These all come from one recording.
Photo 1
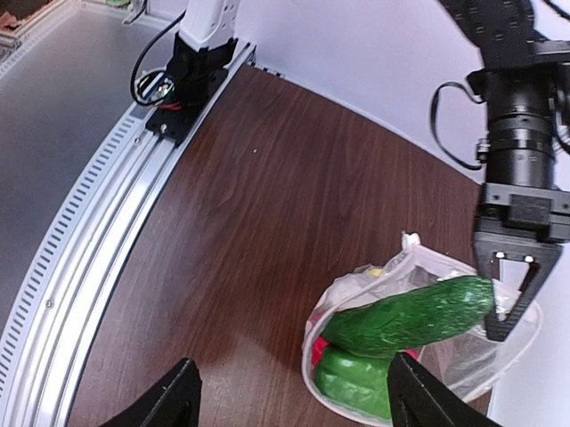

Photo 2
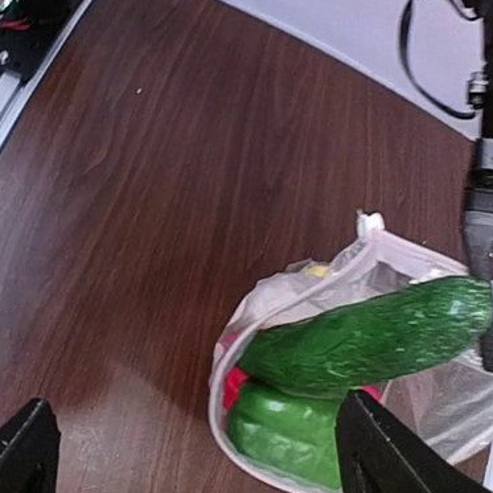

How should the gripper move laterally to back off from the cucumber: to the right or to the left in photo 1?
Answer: left
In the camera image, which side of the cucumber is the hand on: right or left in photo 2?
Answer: left
